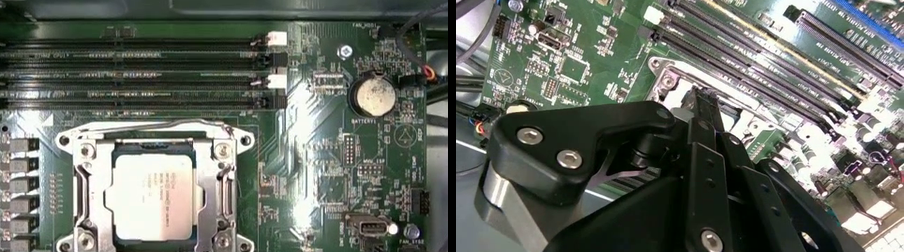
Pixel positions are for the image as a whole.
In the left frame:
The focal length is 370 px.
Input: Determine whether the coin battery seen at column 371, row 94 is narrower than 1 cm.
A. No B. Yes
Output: A.
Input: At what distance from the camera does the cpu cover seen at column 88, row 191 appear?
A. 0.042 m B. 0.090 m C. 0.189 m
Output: C.
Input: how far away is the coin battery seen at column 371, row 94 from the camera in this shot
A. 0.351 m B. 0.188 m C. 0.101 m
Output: B.
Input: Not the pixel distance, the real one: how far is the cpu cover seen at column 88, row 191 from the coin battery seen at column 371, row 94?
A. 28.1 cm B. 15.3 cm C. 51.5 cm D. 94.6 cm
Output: B.
